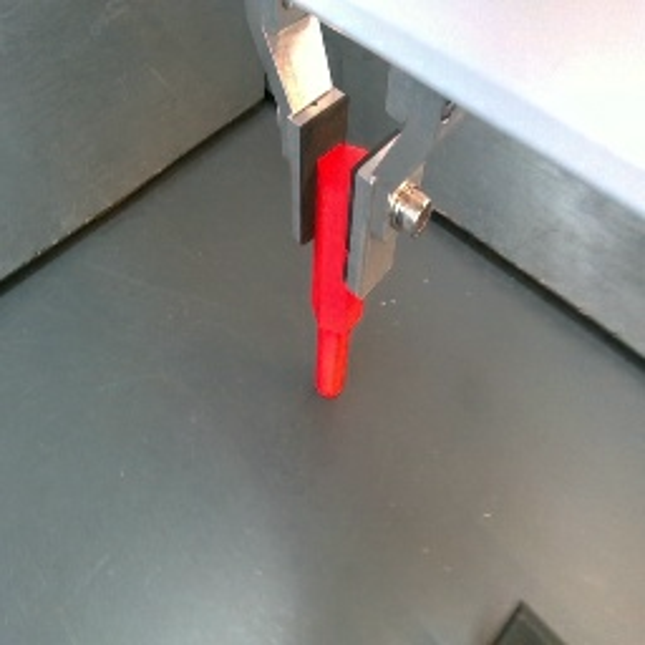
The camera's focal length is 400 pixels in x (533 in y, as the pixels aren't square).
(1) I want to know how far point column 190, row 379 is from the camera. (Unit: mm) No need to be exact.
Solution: About 205 millimetres.
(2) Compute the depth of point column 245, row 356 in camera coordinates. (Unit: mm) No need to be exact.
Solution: About 213 millimetres.
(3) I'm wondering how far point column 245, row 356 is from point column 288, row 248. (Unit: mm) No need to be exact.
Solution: About 66 millimetres.
